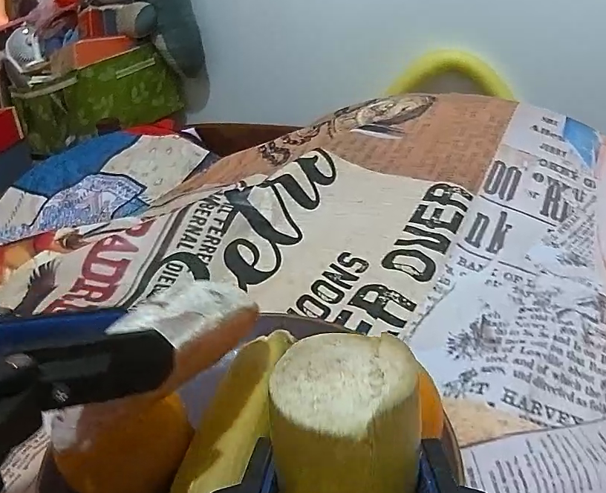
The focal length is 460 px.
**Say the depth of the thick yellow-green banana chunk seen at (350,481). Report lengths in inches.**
Its depth is about 3.2 inches.

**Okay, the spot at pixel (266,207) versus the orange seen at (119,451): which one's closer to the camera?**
Looks like the orange seen at (119,451).

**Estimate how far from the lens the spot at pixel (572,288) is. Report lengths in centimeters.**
29.8 centimeters from the camera.

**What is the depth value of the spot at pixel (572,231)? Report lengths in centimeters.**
I'd estimate 36.6 centimeters.

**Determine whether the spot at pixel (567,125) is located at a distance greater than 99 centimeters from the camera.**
No

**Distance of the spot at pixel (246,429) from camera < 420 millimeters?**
Yes

